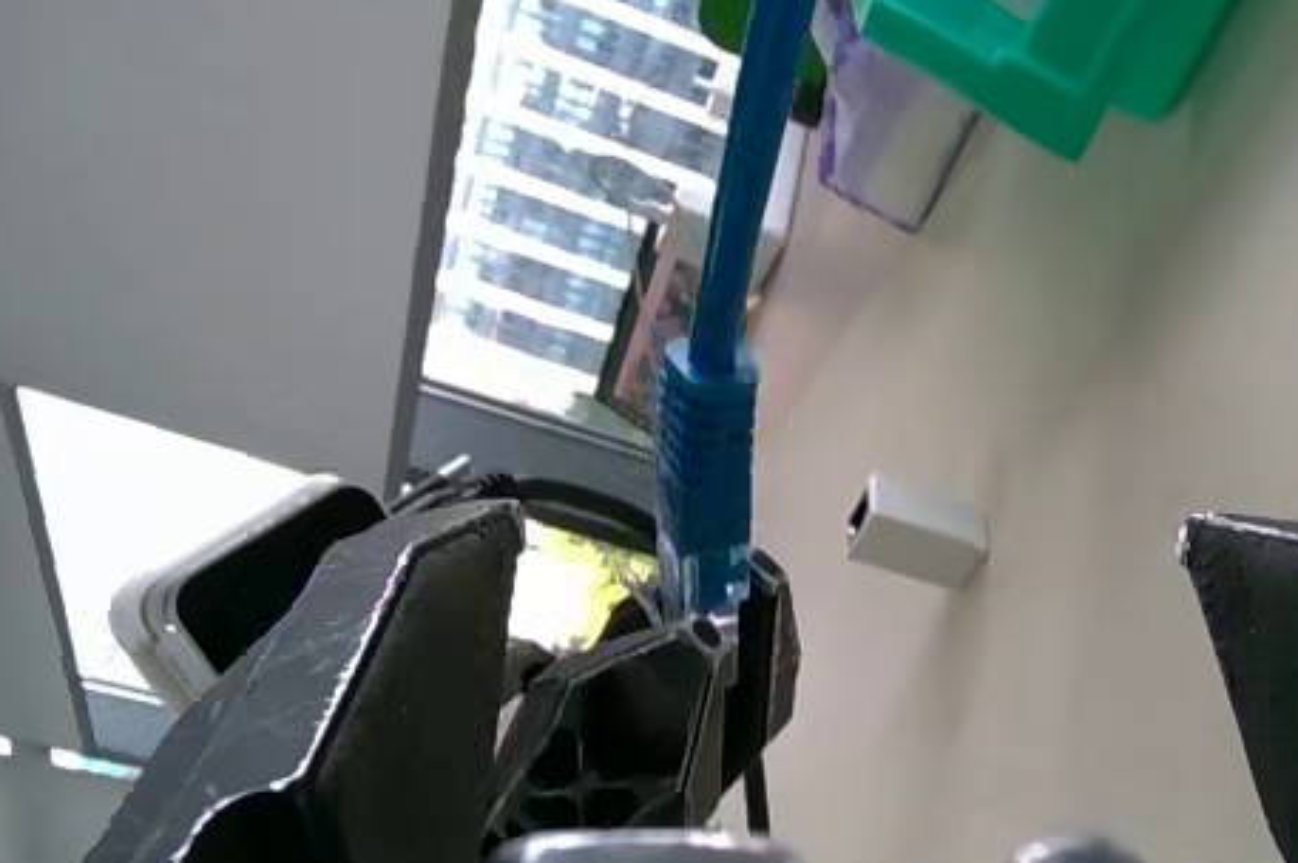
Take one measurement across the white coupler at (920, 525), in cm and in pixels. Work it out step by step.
Actual span ≈ 2.3 cm
Edge pixels: (904, 575), (931, 494)
Span in the image = sqrt((931 - 904)^2 + (575 - 494)^2) = 85 px
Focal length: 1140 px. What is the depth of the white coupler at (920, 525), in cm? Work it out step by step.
Distance from the camera = focal length * actual span / span in the image = 1140 * 2.3 / 85 = 30.8 cm
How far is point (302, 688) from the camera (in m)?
0.066
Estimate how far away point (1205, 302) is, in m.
0.234
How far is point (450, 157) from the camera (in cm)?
90.0
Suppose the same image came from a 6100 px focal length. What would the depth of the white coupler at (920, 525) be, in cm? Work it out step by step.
Distance from the camera = focal length * actual span / span in the image = 6100 * 2.3 / 85 = 165.1 cm
